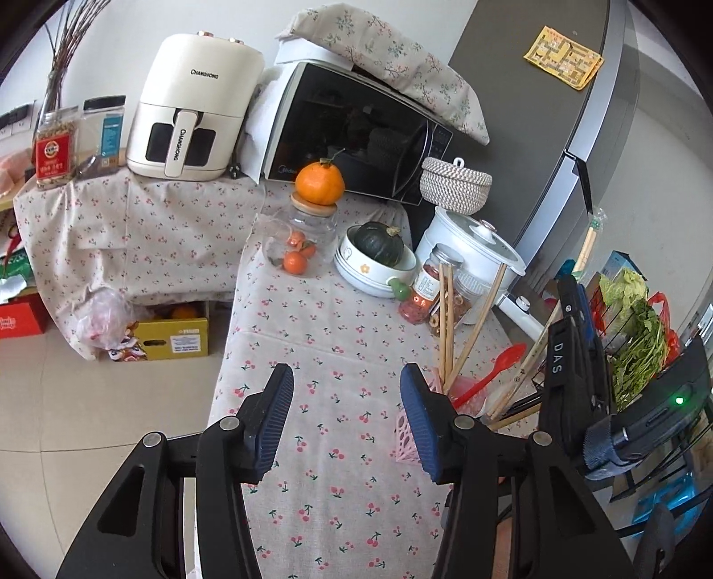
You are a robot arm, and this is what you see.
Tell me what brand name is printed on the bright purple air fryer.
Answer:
The air fryer is white rather than purple, and the name on it is CHANGHONG.
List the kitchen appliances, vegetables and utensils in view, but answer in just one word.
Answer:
Uncountable-in-one: microwave.
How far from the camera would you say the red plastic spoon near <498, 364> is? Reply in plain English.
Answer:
Its depth is about 11.1 in.
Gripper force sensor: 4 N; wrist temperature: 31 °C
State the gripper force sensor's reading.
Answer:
4 N
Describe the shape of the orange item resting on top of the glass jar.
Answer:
Round and slightly flattened
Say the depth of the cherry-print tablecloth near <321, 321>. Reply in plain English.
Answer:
Somewhere near 16.5 in.
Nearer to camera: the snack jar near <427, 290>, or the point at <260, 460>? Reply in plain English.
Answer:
The point at <260, 460> is nearer.
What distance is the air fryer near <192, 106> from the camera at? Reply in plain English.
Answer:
The air fryer near <192, 106> sits about 12.9 in away.
